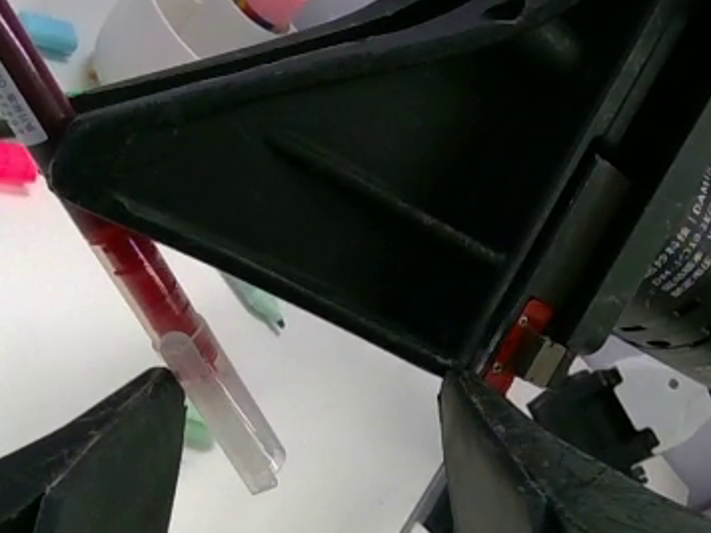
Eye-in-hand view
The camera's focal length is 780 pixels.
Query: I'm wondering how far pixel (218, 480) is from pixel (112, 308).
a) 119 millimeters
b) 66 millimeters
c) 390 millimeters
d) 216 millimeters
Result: a) 119 millimeters
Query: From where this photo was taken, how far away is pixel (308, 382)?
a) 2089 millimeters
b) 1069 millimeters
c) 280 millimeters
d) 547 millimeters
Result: d) 547 millimeters
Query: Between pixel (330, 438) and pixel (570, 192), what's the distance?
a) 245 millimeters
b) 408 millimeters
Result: b) 408 millimeters
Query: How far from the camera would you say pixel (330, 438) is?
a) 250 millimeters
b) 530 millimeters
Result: b) 530 millimeters
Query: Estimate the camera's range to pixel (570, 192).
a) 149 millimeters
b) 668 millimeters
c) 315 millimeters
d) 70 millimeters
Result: a) 149 millimeters
